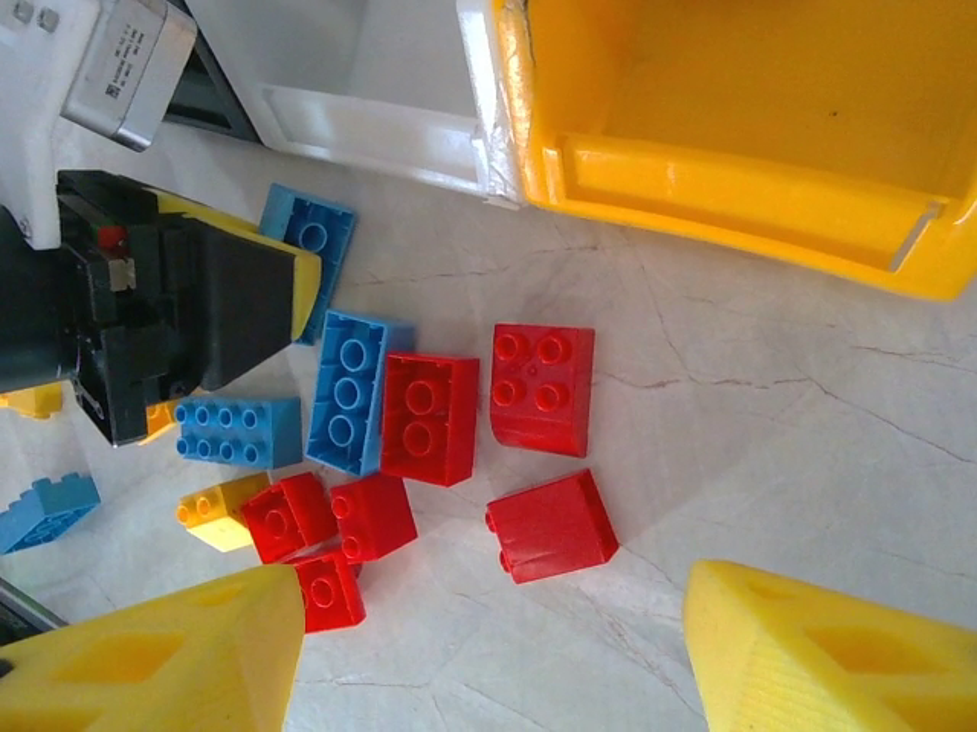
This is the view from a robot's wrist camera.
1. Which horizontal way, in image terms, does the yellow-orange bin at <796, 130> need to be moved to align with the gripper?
Left
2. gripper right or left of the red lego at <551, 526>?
Left
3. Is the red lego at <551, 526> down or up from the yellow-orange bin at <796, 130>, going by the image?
Down
